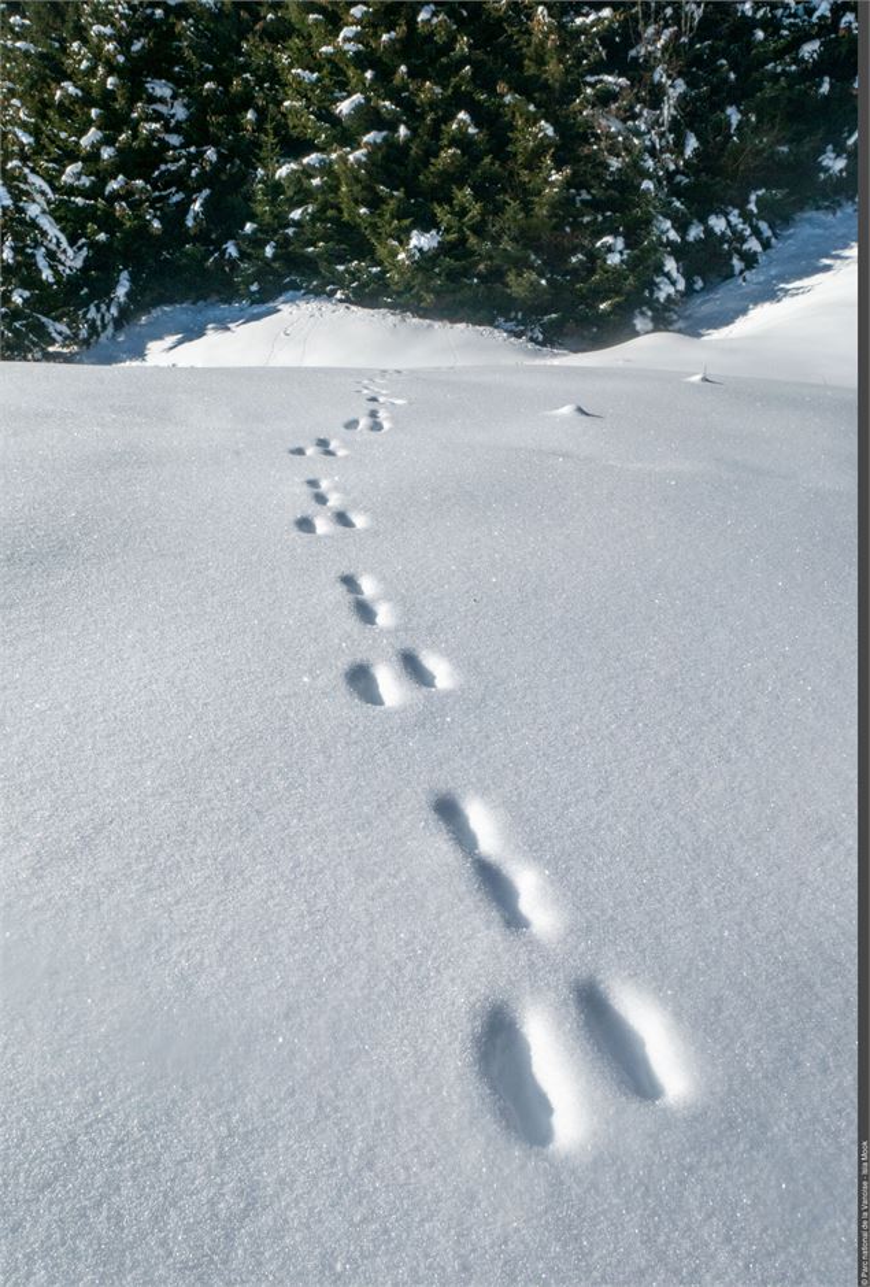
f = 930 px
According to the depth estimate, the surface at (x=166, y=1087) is 61.4 centimetres from the camera.
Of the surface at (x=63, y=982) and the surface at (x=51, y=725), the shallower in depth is the surface at (x=63, y=982).
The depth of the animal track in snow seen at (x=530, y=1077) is 62.2 centimetres.
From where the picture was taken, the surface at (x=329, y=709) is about 77.5 centimetres away.
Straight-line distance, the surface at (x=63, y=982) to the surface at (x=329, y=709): 27.9 centimetres.
